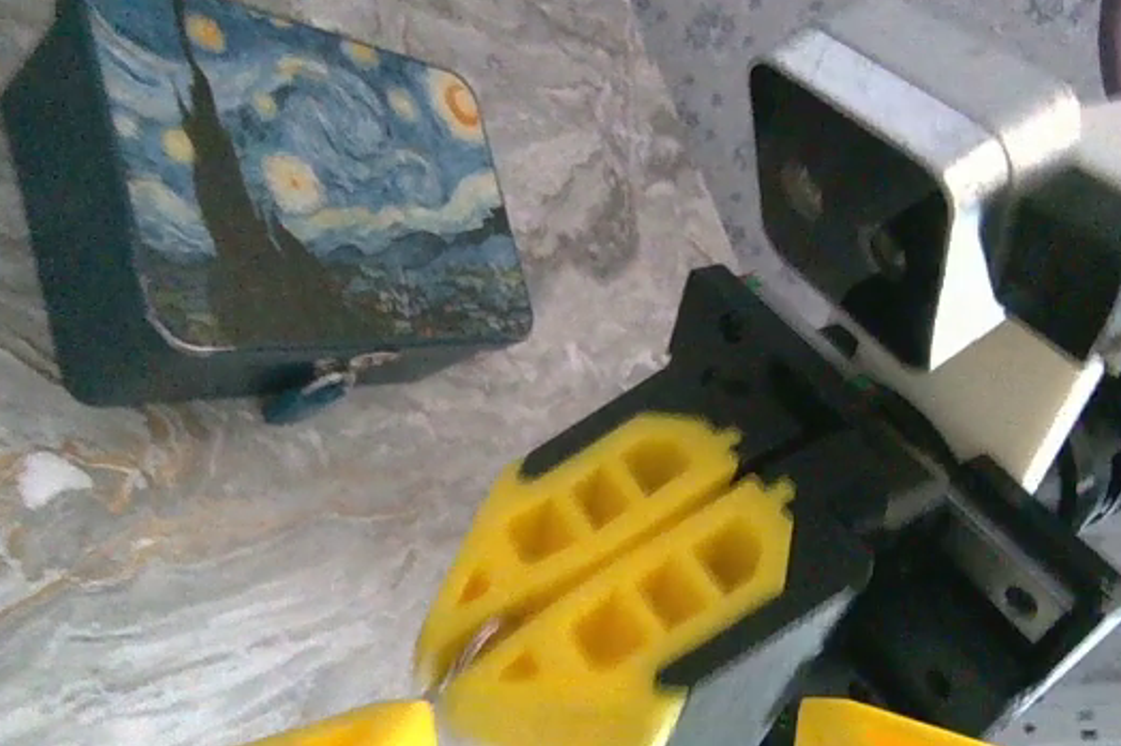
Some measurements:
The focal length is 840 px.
Would a 0.38m slot accommodate the starry-night printed box widthwise?
yes

Estimate depth: the starry-night printed box.
approximately 0.284m

